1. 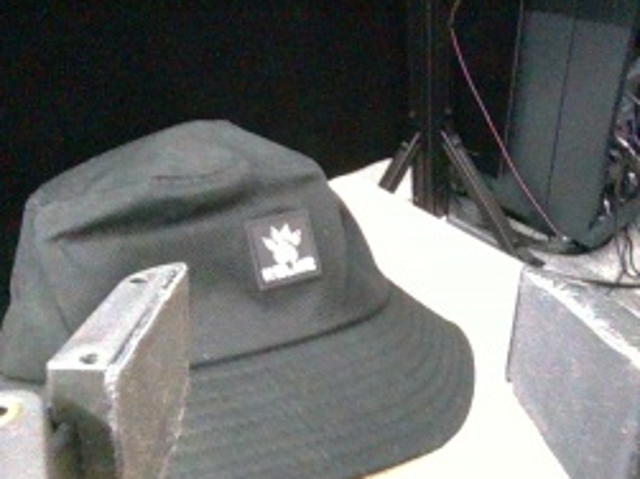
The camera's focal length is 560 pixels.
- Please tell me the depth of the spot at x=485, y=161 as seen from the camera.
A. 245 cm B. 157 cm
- B. 157 cm
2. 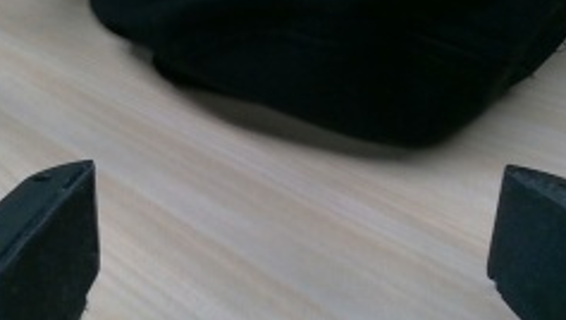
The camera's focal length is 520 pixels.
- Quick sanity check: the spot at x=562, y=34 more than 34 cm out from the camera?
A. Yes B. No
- B. No
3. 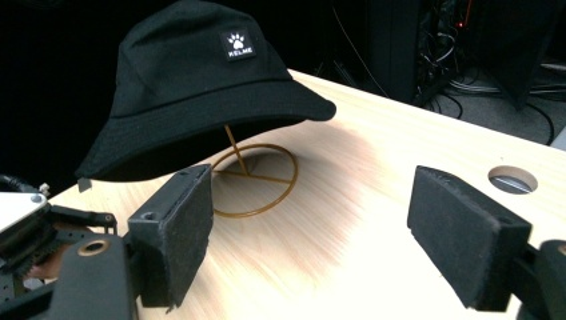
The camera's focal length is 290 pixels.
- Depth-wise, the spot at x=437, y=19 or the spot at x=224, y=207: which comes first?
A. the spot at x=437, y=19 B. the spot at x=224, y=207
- B. the spot at x=224, y=207
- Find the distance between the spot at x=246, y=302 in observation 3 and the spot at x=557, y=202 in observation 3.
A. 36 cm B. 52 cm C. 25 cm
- A. 36 cm
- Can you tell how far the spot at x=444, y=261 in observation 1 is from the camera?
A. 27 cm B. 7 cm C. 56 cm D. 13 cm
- C. 56 cm
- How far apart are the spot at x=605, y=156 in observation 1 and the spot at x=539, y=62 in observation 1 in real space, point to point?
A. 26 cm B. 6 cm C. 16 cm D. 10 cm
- A. 26 cm
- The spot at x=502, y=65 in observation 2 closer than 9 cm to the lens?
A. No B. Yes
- A. No
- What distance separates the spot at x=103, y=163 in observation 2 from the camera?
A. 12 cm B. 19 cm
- B. 19 cm
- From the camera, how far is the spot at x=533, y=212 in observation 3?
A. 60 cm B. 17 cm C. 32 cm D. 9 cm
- C. 32 cm
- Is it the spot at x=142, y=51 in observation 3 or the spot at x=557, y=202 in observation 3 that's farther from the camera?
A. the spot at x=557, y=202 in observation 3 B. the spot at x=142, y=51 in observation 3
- A. the spot at x=557, y=202 in observation 3
